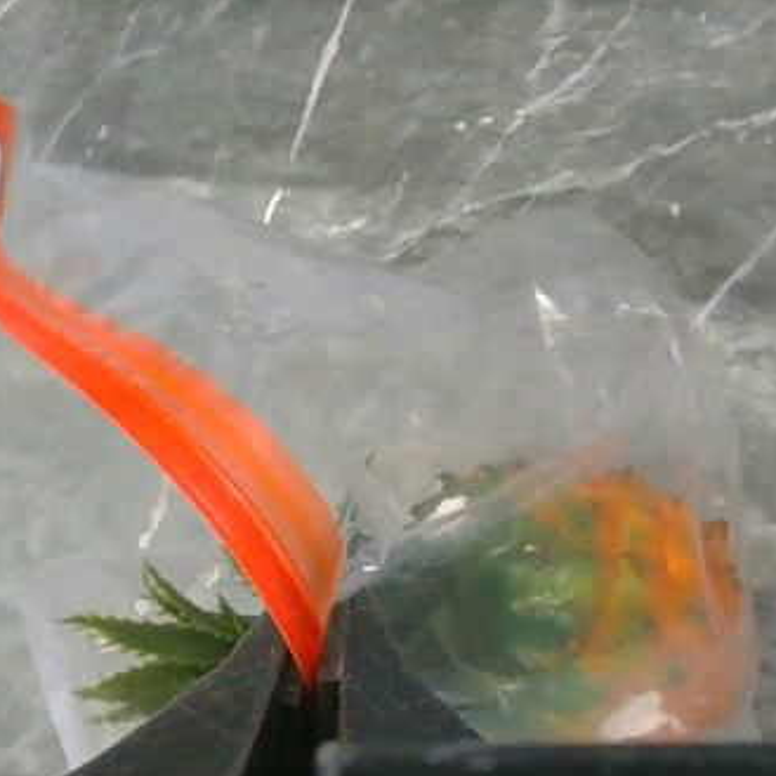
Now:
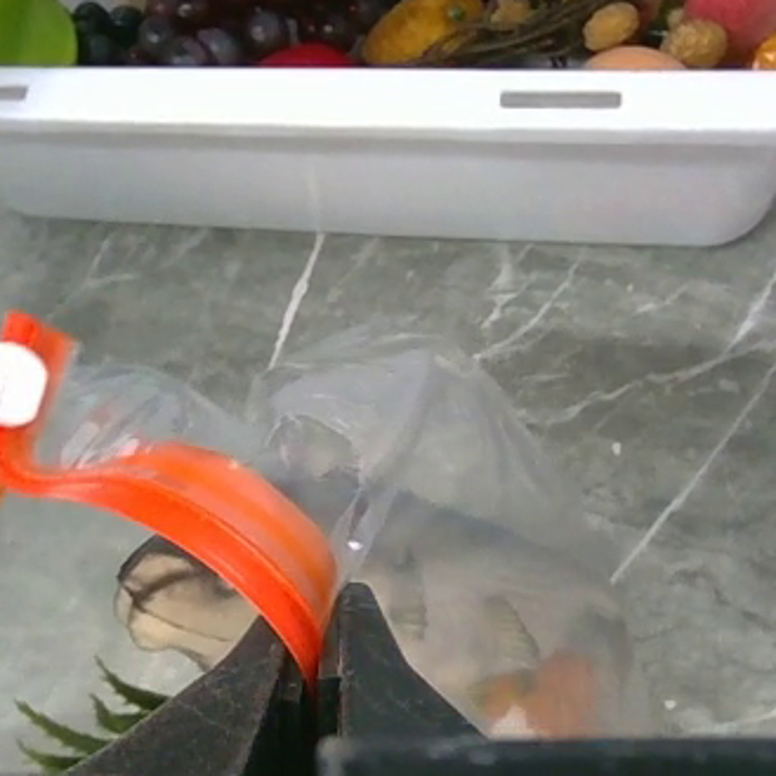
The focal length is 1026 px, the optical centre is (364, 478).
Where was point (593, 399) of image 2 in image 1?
[651, 155]
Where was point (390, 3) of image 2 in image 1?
out of view
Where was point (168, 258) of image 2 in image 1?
[195, 27]
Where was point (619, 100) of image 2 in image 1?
out of view
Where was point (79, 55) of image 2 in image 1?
out of view
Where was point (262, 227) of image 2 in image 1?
out of view
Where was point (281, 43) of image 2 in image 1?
out of view
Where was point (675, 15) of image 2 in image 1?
out of view
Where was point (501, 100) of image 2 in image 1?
out of view
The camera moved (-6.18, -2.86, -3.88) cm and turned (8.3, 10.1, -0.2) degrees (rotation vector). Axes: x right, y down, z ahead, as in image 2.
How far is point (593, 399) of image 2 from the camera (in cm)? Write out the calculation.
Match in image 1: (651, 155)
Lens distortion: small
Corrected for the turn = (651, 155) rotated by (-8.3, -10.1, 0.2) degrees = (458, 321)
Parallax in x = 458 - 593 = -135 px
Pixels from centre = 458 - 364 = 94 px
Depth = (focal length * move right - pixels from centre * move ahead) / parallax = (1026 * (-6.18) - 94 * (-3.88)) / (-135) = (-6340.68 - (-364.72)) / (-135) = -5975.96 / (-135) = 44.3 cm
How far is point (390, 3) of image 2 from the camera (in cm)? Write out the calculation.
Match in image 1: out of view, so can't triangulate
Depth by eye: about 46.9 cm
